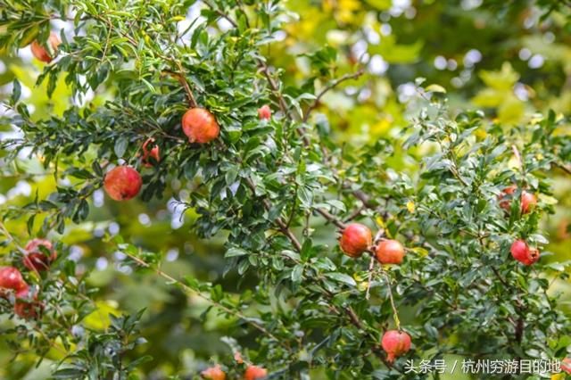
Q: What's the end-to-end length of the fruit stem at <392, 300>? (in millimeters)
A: 130mm.
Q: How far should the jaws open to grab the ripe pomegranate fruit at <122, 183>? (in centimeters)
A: 7.8cm.
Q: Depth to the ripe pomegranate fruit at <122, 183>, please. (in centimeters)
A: 230.8cm.
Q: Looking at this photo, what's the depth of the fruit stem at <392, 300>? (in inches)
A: 86.7in.
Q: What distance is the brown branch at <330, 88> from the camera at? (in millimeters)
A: 2667mm.
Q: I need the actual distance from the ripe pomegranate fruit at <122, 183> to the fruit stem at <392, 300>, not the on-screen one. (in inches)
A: 23.0in.
